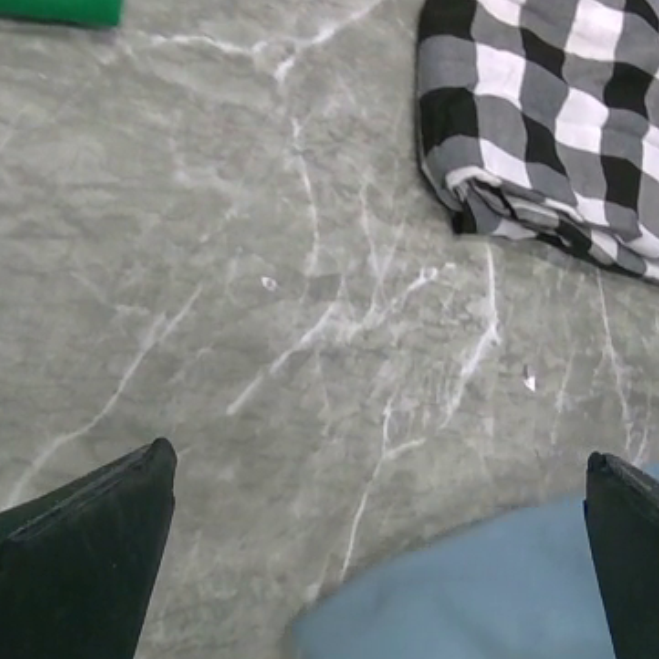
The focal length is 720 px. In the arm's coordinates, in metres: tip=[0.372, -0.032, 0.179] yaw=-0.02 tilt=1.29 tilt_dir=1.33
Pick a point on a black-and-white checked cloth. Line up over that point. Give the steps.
Black-and-white checked cloth: at (561, 112)
Going straight down, the gripper lands at: (130, 535)
Error right in the picture ≈ 0.220 m
Error up in the picture ≈ 0.285 m
Picture right, in the arm's axes = (cos(yaw), sin(yaw)) = (cos(-0.02), sin(-0.02)) = (1.000, -0.020)
Picture up, in the arm's axes = (-sin(yaw), cos(yaw)) = (0.020, 1.000)
Move = error right * picture right + error up * picture up = 0.220 * (1.000, -0.020) + 0.285 * (0.020, 1.000) = (0.226, 0.281) m
Goal = tip + move = (0.372, -0.032) + (0.226, 0.281) = (0.598, 0.249) m
Length of the move = sqrt(0.226^2 + 0.281^2) = 0.361 m
Lined up before moving (within 0.02 m)? 0.361 >= 0.02, so no
